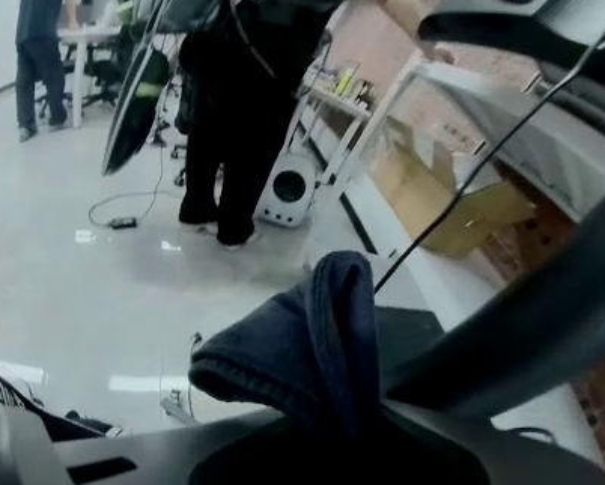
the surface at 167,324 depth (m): 0.791
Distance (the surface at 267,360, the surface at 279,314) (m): 0.026
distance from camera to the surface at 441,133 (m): 1.286
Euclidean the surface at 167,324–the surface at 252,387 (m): 0.912
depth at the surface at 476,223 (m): 0.492
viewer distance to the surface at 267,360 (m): 0.076
